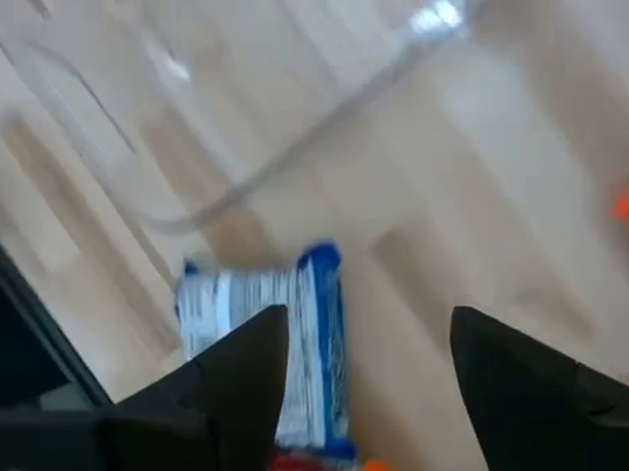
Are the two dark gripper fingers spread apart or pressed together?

Spread apart

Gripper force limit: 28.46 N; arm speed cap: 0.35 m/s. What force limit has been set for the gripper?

28.46 N

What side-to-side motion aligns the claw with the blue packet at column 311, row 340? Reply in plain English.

The sideways correction needed to align the end effector with the blue packet at column 311, row 340 is 1.0 in left.

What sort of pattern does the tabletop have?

Wood grain in light and darker brown strips

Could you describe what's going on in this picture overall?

A slightly blurry view looks past two dark gripper fingers towards a wooden surface. A packet lies near the fingers, and a clear, see-through object sits towards the top left. Bits of orange and red peek in at the edges.

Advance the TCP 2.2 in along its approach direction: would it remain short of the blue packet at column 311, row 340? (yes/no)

Yes

